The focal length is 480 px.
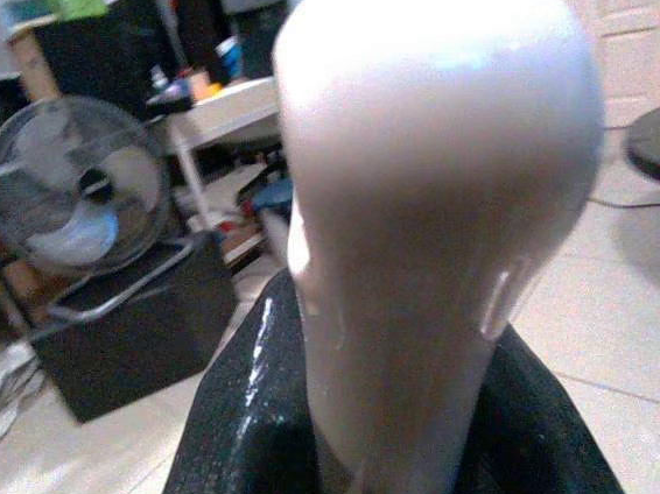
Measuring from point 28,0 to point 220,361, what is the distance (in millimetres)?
1494

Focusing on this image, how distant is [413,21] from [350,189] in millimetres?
19

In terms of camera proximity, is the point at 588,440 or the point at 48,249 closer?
the point at 588,440

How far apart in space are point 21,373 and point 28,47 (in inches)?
34.19

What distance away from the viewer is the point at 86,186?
106.6cm

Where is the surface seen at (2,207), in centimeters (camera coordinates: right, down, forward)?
(-68.9, -8.2, 98.9)

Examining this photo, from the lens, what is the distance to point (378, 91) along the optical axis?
2.06 inches

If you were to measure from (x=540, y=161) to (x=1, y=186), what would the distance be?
117.5cm

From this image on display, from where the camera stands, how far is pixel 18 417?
1251 millimetres

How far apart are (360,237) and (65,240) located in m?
1.172

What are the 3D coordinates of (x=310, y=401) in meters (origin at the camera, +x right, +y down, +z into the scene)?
(-0.002, 0.020, 0.061)

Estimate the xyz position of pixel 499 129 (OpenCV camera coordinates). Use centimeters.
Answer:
(1.9, -1.3, 5.3)

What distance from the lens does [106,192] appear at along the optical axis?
3.592ft

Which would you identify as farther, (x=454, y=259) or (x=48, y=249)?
(x=48, y=249)

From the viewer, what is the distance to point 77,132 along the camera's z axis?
3.529ft

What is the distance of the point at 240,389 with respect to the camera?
60 millimetres

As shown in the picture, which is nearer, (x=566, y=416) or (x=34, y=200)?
(x=566, y=416)

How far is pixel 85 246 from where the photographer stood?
1089 mm

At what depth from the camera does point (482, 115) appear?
5.2 cm

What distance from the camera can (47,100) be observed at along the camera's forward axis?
1.045m
